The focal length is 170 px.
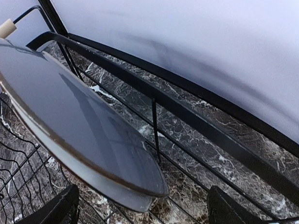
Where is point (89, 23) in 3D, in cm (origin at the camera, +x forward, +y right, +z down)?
(38.1, -15.9, -23.8)

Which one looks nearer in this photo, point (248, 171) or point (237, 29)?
point (237, 29)

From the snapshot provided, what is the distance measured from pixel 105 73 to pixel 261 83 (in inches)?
11.22

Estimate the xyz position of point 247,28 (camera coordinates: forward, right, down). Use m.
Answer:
(0.154, 0.114, -0.096)

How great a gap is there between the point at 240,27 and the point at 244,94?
0.347 ft

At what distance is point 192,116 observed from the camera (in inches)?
3.27

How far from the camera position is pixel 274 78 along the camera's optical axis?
0.17m

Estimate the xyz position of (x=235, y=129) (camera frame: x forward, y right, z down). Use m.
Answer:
(0.224, 0.129, 0.027)

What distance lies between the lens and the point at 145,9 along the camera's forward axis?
0.23 meters

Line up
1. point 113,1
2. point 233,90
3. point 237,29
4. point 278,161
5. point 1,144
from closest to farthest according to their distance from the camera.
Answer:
1. point 237,29
2. point 278,161
3. point 233,90
4. point 113,1
5. point 1,144

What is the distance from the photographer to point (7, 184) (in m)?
0.23

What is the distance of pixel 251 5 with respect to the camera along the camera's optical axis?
0.13m

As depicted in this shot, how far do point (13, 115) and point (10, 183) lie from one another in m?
0.18

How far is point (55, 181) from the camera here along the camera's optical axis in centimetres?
22.7

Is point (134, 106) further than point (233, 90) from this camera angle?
Yes

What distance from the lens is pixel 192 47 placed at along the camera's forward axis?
0.780 ft

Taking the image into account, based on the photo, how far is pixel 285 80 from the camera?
0.525 ft

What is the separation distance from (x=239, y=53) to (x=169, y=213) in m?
0.22

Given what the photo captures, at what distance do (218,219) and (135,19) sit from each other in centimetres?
30.4

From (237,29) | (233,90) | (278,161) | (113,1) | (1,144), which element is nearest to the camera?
(237,29)

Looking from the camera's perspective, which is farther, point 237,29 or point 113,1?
point 113,1

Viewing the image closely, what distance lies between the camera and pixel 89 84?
0.32 metres

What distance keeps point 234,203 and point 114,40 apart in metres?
0.39
